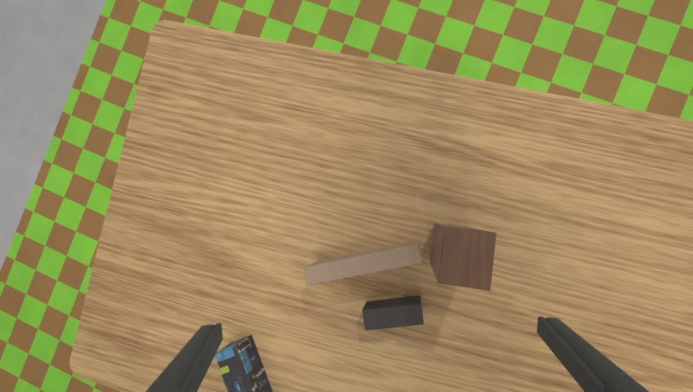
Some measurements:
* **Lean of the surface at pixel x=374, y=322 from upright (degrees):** 90
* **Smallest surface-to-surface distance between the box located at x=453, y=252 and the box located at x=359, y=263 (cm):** 0.8
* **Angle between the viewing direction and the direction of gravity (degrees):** 9
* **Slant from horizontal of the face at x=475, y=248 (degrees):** 0
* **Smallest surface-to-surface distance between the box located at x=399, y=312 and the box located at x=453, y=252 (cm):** 3.5
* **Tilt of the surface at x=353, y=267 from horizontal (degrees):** 0
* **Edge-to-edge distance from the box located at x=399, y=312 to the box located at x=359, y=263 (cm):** 3.3
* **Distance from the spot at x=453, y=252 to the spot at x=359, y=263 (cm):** 11.0
